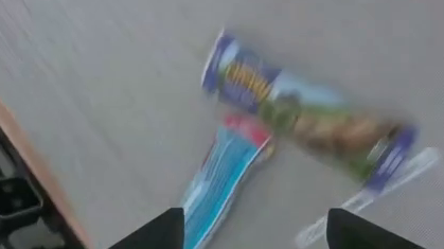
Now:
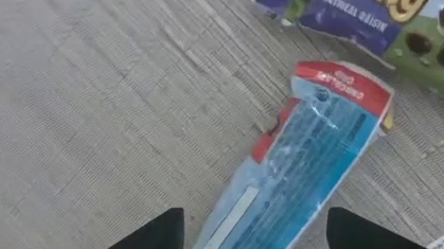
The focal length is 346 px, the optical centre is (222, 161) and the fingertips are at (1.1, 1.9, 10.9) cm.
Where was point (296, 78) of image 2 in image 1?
[222, 125]
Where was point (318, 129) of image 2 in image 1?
[228, 149]
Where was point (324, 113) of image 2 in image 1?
[230, 141]
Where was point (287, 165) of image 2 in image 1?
[216, 167]
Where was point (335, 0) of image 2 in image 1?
[231, 90]
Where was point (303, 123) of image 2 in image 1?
[221, 145]
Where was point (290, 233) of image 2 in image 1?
[220, 204]
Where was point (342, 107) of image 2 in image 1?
[240, 140]
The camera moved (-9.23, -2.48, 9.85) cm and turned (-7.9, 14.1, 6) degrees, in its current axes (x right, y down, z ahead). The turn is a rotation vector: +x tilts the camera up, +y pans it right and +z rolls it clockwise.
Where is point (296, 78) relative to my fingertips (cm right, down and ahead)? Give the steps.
Match in image 1: (222, 125)
Lens distortion: small
Without the rotation = (222, 125) rotated by (7.9, -14.1, -6) degrees = (127, 78)
Shift in x = 127 - 296 = -169 px
Pixels from centre = 127 - 222 = -95 px
Depth = (focal length × move right - pixels from centre × move ahead) / shift = (346 × (-9.23) - (-95) × 9.85) / (-169) = (-3193.58 - (-935.75)) / (-169) = -2257.83 / (-169) = 13.4 cm
Right of the camera = (x - centre x) × depth / focal length = (296 - 222) × 13.4 / 346 = 2.9 cm
Down from the camera = (y - centre y) × depth / focal length = (78 - 161) × 13.4 / 346 = -3.2 cm
Offset = (right, down, depth) - fingertips = (2.9, -3.2, 13.4) - (1.1, 1.9, 10.9) = (1.8, -5.1, 2.5) cm
Would closing now pinch that exact spot? no
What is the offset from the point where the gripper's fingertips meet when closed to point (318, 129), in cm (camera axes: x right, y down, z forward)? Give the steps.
Match in image 1: (228, 149)
Lens distortion: small
Without the rotation = (228, 149) rotated by (7.9, -14.1, -6) degrees = (137, 104)
Shift in x = 137 - 318 = -181 px
Pixels from centre = 137 - 222 = -85 px
Depth = (focal length × move right - pixels from centre × move ahead) / shift = (346 × (-9.23) - (-85) × 9.85) / (-181) = (-3193.58 - (-837.25)) / (-181) = -2356.33 / (-181) = 13.0 cm
Right of the camera = (x - centre x) × depth / focal length = (318 - 222) × 13.0 / 346 = 3.6 cm
Down from the camera = (y - centre y) × depth / focal length = (129 - 161) × 13.0 / 346 = -1.2 cm
Offset = (right, down, depth) - fingertips = (3.6, -1.2, 13.0) - (1.1, 1.9, 10.9) = (2.5, -3.1, 2.1) cm
Would closing now pinch that exact spot? no
